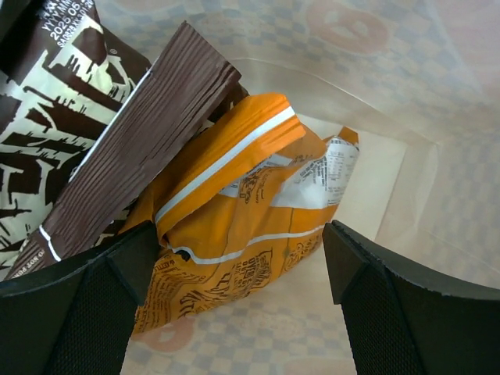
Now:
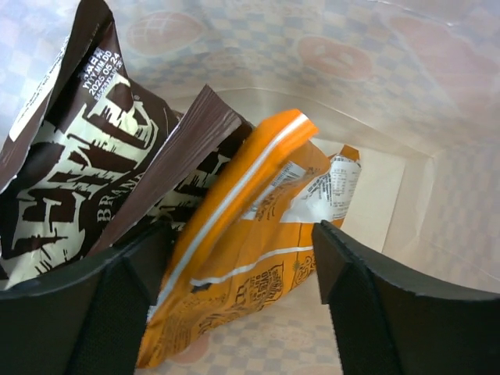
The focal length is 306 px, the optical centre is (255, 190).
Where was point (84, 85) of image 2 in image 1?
[44, 26]
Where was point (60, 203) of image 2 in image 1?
[22, 171]
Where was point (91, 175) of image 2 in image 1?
[58, 140]
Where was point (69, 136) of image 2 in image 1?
[25, 89]
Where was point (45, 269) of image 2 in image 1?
[2, 246]
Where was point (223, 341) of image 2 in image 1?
[209, 328]
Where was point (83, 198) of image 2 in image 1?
[51, 167]
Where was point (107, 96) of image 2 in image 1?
[74, 43]
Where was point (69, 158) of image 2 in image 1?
[28, 117]
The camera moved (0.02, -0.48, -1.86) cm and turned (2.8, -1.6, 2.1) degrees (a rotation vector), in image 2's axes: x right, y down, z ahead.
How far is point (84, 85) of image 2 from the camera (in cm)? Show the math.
In image 1: (44, 26)
Lens distortion: small
Corrected for the turn = (44, 26) rotated by (-2.8, 1.6, -2.1) degrees = (56, 55)
Disparity in y = 55 - 85 = -30 px
Pixels from centre = 55 - 190 = -135 px
Depth = (focal length × move down - pixels from centre × move ahead) / disparity = (306 × (-0.48) - (-135) × (-1.86)) / (-30) = (-146.88 - 251.1) / (-30) = -397.98 / (-30) = 13.3 cm
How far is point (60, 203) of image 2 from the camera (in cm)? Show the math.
In image 1: (22, 171)
Lens distortion: small
Corrected for the turn = (22, 171) rotated by (-2.8, 1.6, -2.1) degrees = (35, 194)
Disparity in x = 35 - 60 = -25 px
Pixels from centre = 35 - 255 = -220 px
Depth = (focal length × move right - pixels from centre × move ahead) / disparity = (306 × 0.02 - (-220) × (-1.86)) / (-25) = (6.12 - 409.2) / (-25) = -403.08 / (-25) = 16.1 cm
